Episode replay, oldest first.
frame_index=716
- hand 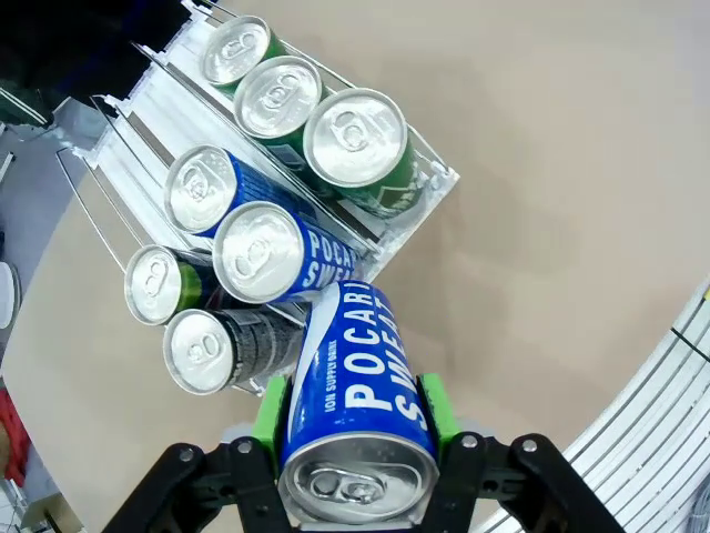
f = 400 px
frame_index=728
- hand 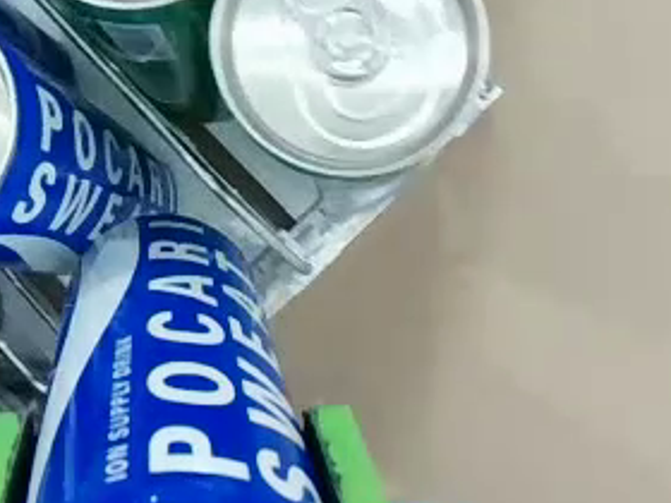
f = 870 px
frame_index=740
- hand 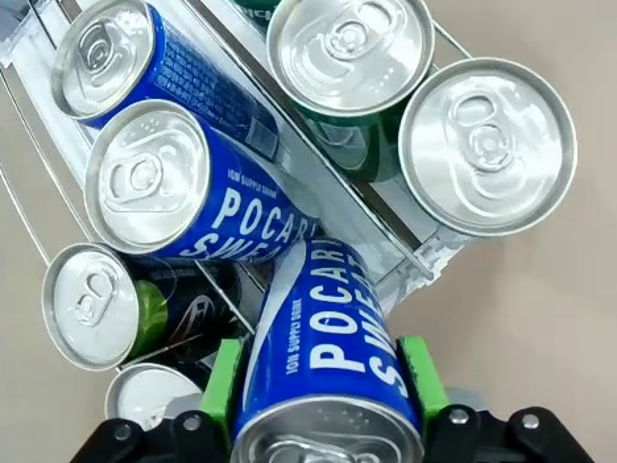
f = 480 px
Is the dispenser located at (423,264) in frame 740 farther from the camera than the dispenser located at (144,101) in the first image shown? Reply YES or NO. NO
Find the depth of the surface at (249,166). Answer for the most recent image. 164 millimeters
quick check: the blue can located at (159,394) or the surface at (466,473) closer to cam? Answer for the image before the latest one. the blue can located at (159,394)
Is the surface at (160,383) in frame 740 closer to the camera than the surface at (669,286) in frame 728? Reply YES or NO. YES
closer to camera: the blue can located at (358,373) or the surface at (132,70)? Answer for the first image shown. the blue can located at (358,373)
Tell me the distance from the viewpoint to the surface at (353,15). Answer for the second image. 160 millimeters
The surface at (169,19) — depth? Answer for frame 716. 402 millimeters
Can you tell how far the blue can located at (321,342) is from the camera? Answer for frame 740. 127 millimeters
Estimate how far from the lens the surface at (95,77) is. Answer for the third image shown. 154 millimeters
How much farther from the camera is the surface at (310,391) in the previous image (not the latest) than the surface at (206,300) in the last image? 83 millimeters
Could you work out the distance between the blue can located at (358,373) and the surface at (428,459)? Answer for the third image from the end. 38 millimeters
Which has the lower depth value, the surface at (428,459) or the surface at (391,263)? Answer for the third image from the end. the surface at (428,459)
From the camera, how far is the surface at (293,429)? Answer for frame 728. 145 millimeters
